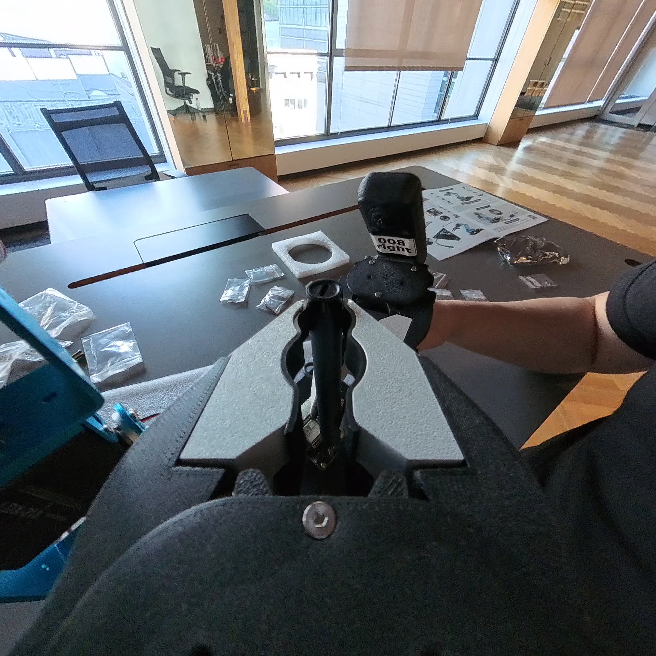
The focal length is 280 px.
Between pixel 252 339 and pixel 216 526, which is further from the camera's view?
pixel 252 339

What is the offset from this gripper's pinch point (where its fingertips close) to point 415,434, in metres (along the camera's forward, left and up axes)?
(-0.084, -0.022, -0.041)

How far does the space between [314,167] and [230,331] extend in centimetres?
396.7

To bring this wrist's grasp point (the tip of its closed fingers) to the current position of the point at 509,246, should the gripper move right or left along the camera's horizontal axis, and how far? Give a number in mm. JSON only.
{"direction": "right", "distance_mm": 392}

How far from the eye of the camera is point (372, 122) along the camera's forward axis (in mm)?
4192

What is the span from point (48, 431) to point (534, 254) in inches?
29.41

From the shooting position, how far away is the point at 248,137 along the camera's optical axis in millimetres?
2718

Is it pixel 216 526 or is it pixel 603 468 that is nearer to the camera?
pixel 216 526

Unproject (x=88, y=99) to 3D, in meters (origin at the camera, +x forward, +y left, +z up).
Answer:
(2.427, 2.113, 2.014)

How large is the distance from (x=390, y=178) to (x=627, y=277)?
0.331 m

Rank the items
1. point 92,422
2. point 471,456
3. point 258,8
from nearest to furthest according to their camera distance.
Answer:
1. point 471,456
2. point 92,422
3. point 258,8

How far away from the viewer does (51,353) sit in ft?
0.201

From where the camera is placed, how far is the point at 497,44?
4.647 meters

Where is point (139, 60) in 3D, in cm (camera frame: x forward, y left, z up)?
(223.3, 152.6, 216.6)

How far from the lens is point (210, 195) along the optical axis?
1.633m

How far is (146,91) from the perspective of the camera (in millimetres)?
2423

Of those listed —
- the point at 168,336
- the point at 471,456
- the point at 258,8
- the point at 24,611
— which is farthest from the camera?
the point at 258,8

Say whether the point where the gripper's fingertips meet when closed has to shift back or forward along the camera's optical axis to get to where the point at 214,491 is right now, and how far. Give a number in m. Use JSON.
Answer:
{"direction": "back", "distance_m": 0.094}

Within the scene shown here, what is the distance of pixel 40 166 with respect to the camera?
2477 millimetres

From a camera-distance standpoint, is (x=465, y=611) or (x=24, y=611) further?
(x=24, y=611)

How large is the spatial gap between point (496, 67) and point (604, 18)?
2.077 metres

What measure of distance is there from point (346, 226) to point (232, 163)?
107.74 inches

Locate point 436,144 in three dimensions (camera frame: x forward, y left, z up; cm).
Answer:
(485.3, -190.7, 323.2)

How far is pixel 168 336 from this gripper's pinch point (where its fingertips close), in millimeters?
343

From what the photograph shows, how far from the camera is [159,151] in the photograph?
2.905 meters

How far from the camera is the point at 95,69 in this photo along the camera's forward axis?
234.1cm

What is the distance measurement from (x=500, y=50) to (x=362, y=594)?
24.201 feet
